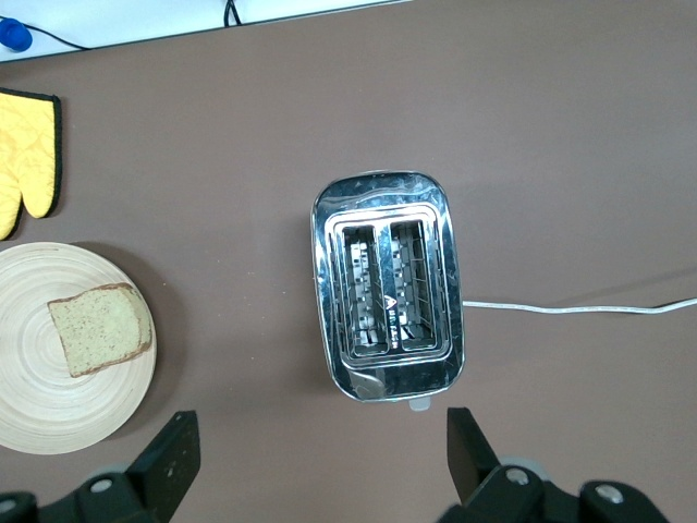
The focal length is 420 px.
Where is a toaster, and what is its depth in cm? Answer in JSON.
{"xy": [383, 240], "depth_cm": 45.4}
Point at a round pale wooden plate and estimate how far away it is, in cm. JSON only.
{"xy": [54, 413], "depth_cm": 61.8}
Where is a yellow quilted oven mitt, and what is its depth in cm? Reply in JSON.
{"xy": [29, 117], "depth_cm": 61.9}
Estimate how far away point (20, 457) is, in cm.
63.2
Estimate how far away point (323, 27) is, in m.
0.636
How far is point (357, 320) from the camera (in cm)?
54.8
